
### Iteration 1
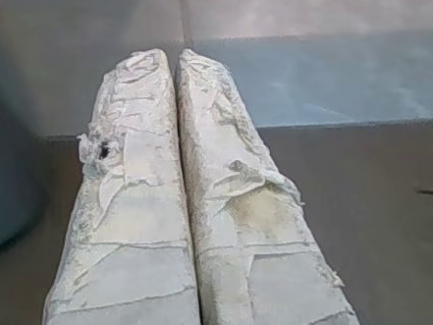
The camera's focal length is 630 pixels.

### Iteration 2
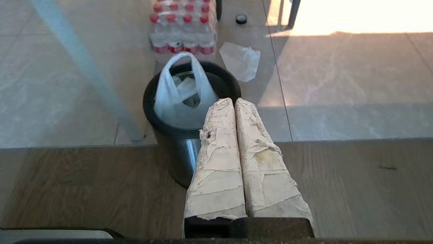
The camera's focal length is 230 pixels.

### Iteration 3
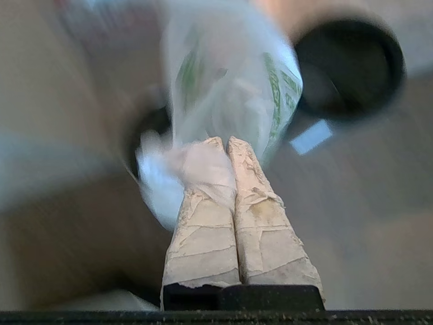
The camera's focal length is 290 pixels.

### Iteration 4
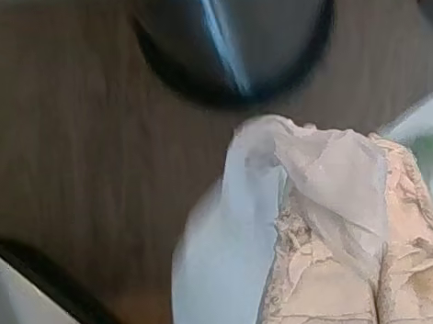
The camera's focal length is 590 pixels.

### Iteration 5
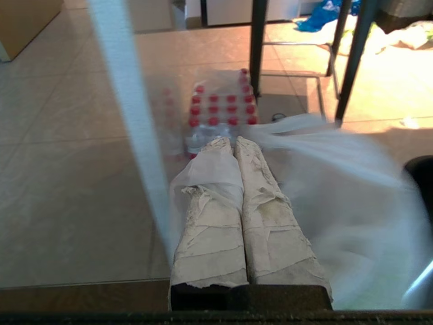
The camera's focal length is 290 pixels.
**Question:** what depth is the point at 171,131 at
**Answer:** approximately 656 mm

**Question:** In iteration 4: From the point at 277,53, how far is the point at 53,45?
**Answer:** approximately 293 mm

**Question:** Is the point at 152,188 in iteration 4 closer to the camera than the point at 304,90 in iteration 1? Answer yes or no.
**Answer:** yes

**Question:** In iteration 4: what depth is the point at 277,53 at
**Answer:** approximately 594 mm

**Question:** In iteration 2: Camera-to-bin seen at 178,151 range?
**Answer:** approximately 503 mm

